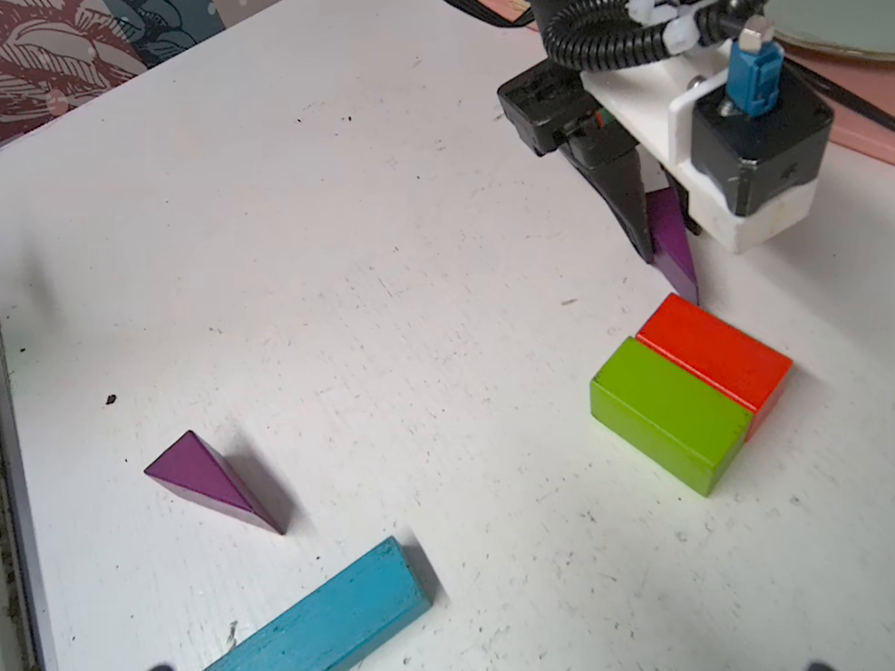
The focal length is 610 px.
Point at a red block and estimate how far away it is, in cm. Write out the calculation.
Position in the image: (685, 333)
Edges: (660, 306), (774, 402)
Size in the image = sqrt((774 - 660)^2 + (402 - 306)^2) = 149 px
True size: about 6.1 cm
Depth = focal length * true size / size in the image = 610 * 6.1 / 149 = 25.0 cm
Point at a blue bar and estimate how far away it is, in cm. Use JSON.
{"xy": [370, 600], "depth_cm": 24.6}
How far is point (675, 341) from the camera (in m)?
0.267
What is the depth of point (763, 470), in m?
0.260
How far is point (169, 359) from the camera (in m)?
0.352
